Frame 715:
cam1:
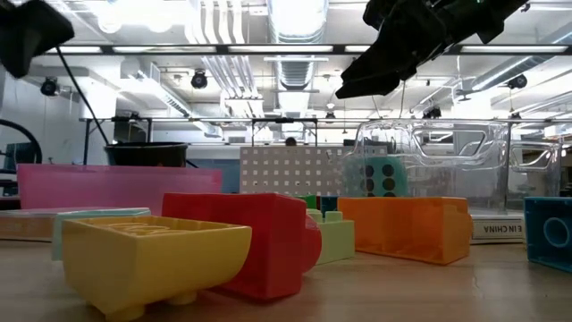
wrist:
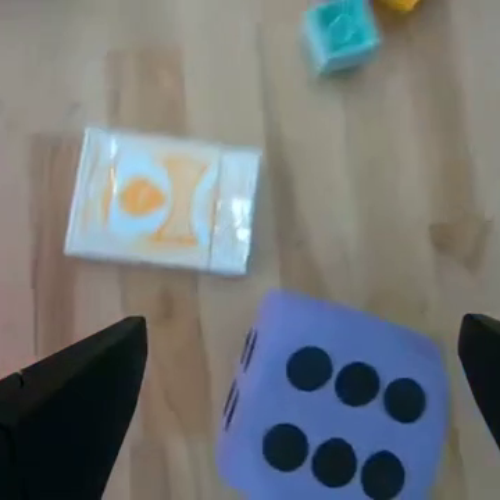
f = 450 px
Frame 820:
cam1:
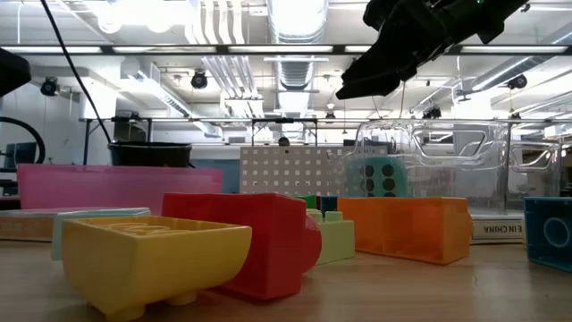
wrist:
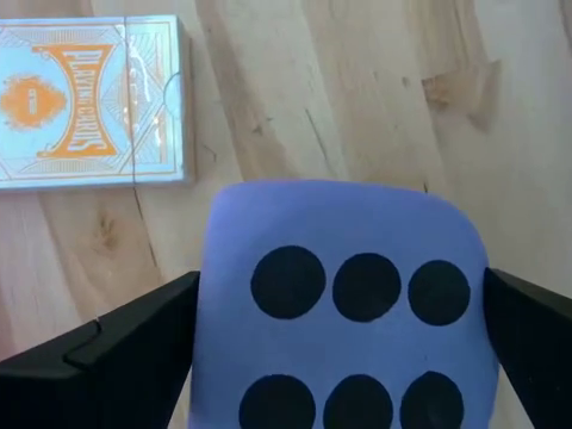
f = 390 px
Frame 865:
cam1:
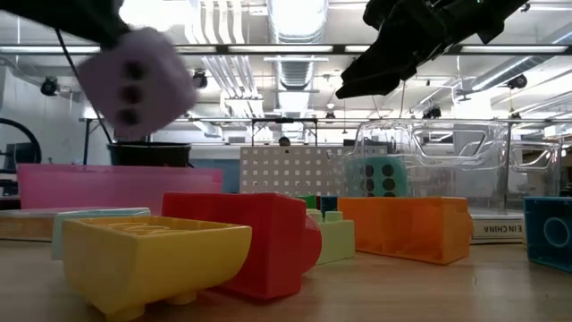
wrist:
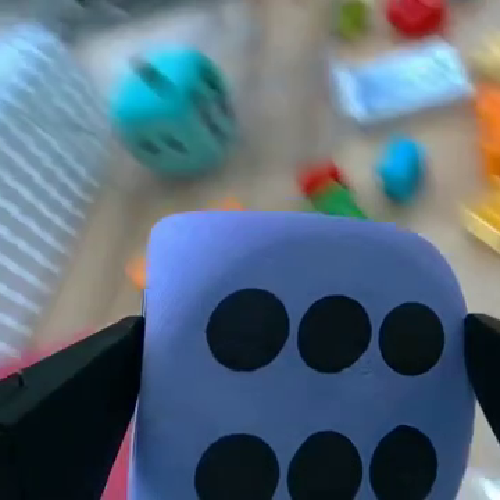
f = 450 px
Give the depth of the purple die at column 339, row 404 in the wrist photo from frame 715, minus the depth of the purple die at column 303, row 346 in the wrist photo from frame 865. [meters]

0.060 meters.

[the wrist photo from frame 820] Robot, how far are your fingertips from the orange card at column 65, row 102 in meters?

Around 0.122 meters.

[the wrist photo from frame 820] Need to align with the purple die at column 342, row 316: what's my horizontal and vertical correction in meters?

Left by 0.001 meters / down by 0.003 meters.

